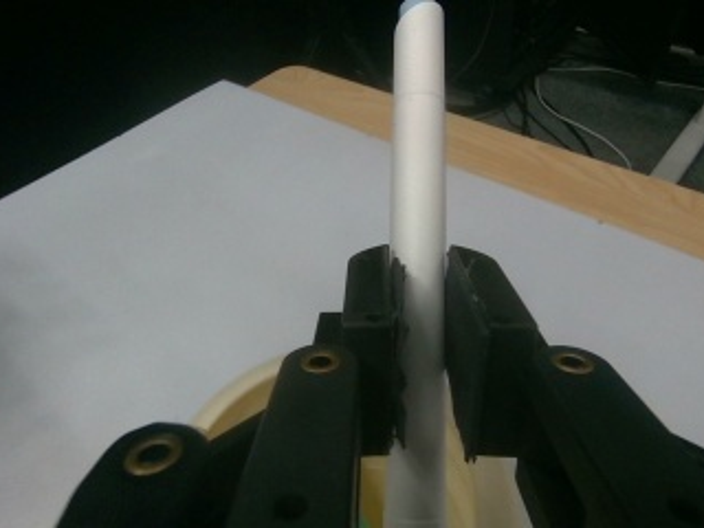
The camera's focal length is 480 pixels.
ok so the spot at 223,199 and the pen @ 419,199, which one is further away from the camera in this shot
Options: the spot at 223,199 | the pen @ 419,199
the spot at 223,199
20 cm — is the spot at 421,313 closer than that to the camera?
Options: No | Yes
Yes
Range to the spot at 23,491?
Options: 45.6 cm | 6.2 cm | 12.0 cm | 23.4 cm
23.4 cm
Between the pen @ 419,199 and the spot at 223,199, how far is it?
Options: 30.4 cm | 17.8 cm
30.4 cm
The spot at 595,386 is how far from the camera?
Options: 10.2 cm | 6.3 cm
6.3 cm
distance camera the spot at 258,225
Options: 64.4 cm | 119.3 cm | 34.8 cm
34.8 cm
